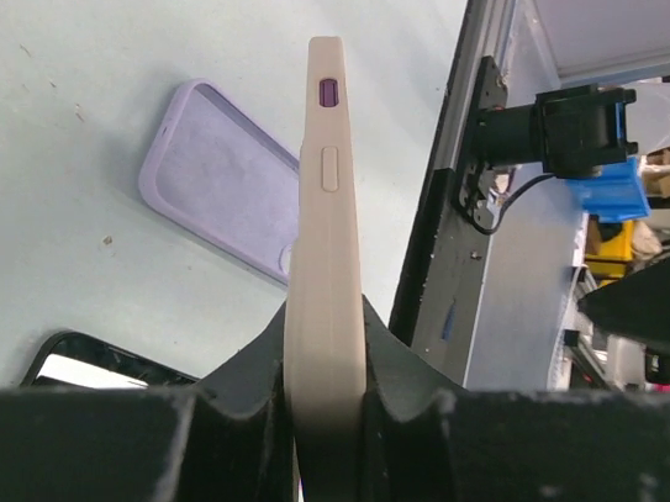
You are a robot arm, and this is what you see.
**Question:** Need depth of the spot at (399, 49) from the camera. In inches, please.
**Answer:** 16.6 in or so.

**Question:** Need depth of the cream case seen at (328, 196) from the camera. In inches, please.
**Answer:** 4.2 in or so.

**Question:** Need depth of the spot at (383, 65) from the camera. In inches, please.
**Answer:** 15.9 in or so.

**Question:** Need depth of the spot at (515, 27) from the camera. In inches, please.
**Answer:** 25.3 in or so.

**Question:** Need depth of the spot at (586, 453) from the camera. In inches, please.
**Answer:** 1.3 in or so.

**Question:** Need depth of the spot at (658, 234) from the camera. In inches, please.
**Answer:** 164.3 in or so.

